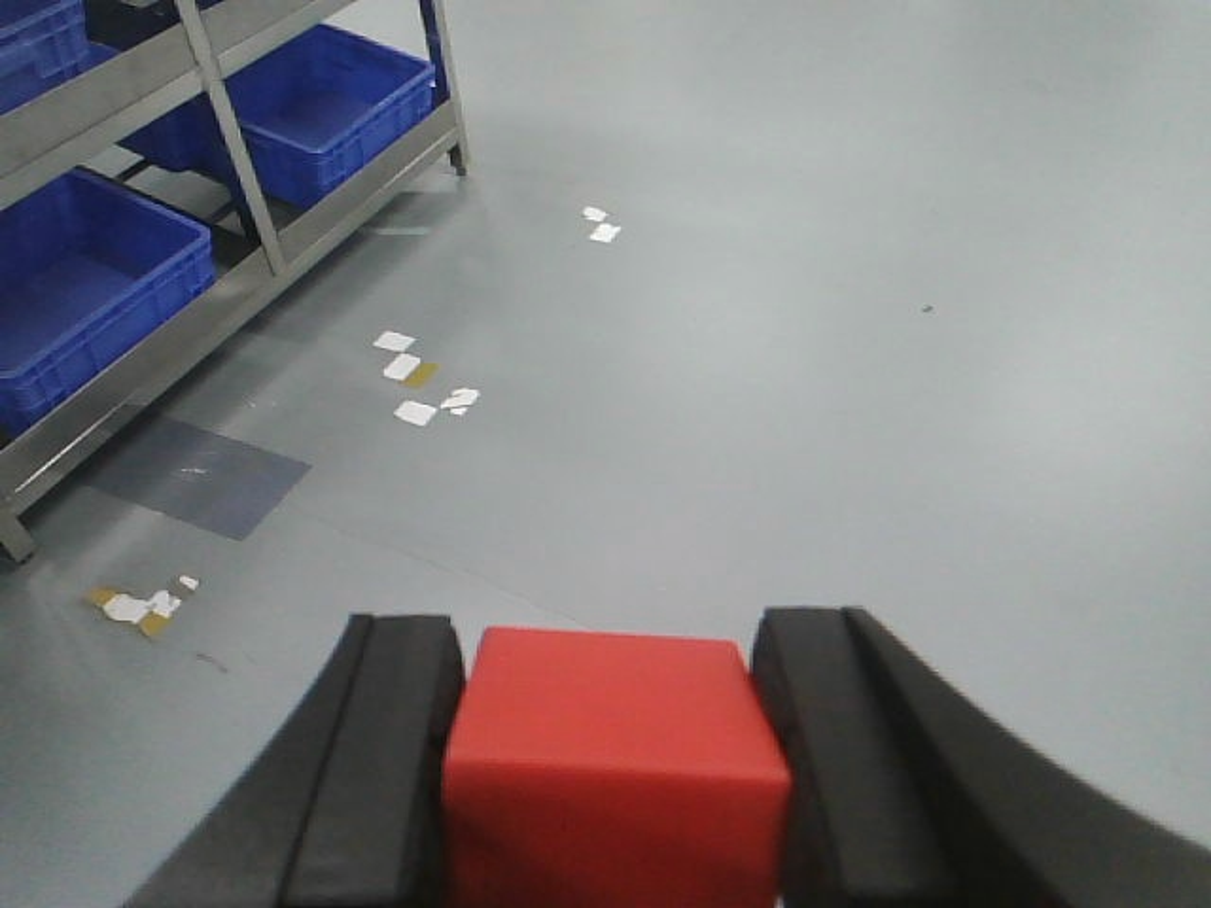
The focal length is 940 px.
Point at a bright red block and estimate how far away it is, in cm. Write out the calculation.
Position in the image: (617, 765)
Opposite edges: (443, 767), (788, 767)
Size in the image = 788 - 443 = 345 px
Actual size ≈ 3.6 cm
Depth = focal length · actual size / size in the image = 940 · 3.6 / 345 = 9.8 cm
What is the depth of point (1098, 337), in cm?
158.2
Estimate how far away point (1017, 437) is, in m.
1.437
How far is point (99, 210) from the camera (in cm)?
164.4
